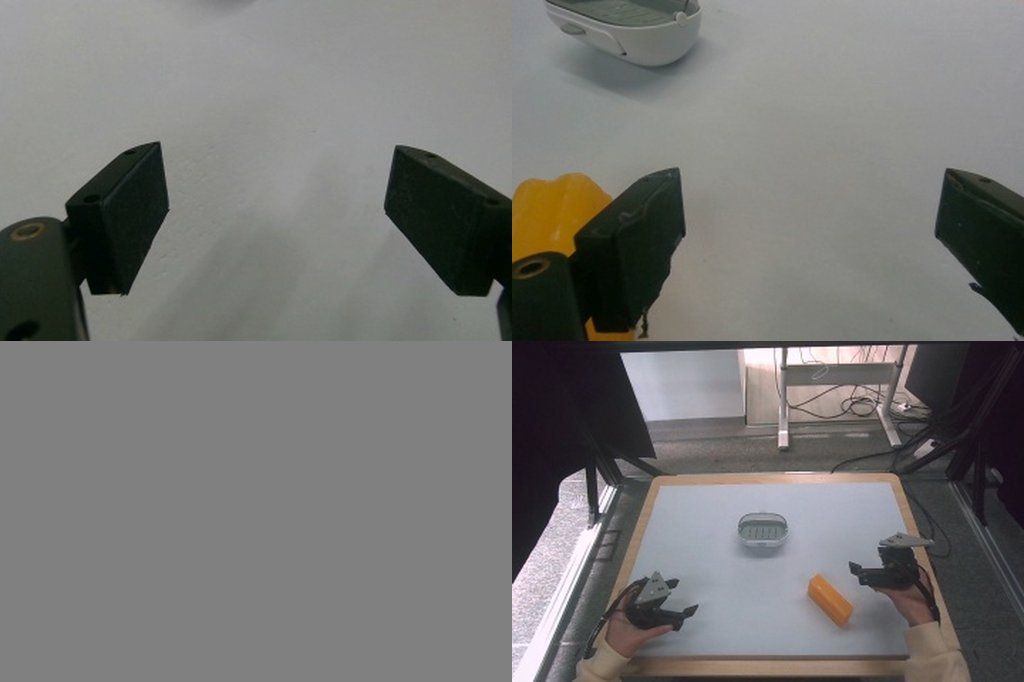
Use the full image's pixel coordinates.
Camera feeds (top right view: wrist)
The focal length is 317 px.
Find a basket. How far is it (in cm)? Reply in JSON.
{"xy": [631, 26], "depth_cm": 22.6}
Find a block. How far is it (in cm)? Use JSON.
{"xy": [542, 217], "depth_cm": 12.8}
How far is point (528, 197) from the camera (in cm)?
13.4
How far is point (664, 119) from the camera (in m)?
0.24
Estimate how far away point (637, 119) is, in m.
0.24
